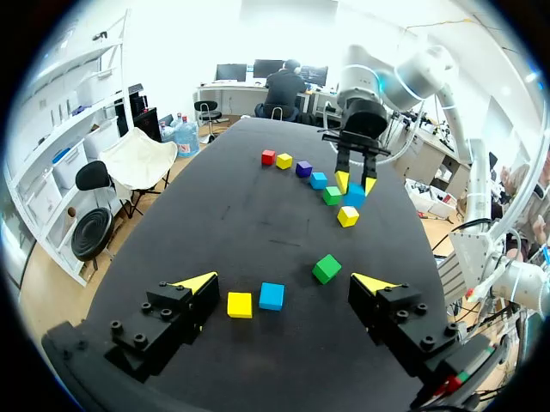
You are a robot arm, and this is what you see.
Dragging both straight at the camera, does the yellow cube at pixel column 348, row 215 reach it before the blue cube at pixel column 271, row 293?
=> no
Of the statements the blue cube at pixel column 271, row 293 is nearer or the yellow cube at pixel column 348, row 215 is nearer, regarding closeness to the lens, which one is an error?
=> the yellow cube is nearer
